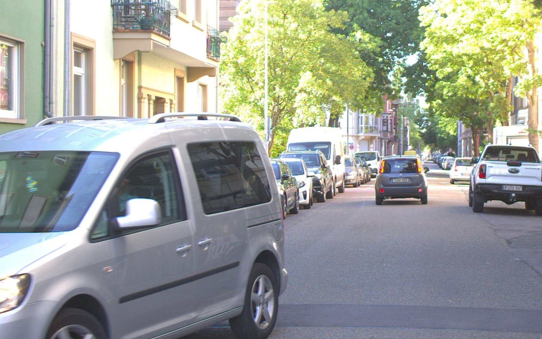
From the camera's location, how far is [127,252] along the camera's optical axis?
23.4 feet

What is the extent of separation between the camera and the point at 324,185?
120ft

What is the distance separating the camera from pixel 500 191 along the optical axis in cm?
2928

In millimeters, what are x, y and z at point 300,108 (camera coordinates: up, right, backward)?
(3220, 1548, -59434)

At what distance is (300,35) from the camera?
5837cm

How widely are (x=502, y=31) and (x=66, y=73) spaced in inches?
1035

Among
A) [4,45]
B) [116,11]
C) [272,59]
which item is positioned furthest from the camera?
[272,59]

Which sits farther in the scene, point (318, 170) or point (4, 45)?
point (318, 170)

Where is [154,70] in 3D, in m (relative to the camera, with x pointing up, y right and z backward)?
(2.71, -3.22, -31.21)

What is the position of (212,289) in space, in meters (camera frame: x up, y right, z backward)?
(-0.86, -0.42, -8.18)

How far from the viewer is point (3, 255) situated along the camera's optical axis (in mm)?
6763

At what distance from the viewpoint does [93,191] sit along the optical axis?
8805 millimetres

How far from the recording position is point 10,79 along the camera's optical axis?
21626 mm

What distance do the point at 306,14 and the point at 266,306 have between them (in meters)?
50.8

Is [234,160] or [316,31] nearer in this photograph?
[234,160]

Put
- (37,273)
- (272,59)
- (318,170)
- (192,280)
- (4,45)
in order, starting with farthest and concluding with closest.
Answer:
(272,59), (318,170), (4,45), (192,280), (37,273)

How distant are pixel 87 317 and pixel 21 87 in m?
16.0

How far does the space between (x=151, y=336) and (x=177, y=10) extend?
23.3 m

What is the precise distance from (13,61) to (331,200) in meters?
16.9

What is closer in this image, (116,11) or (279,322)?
(279,322)

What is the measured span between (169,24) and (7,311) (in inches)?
944

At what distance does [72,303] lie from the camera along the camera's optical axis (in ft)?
21.4

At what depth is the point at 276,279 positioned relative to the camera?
933cm
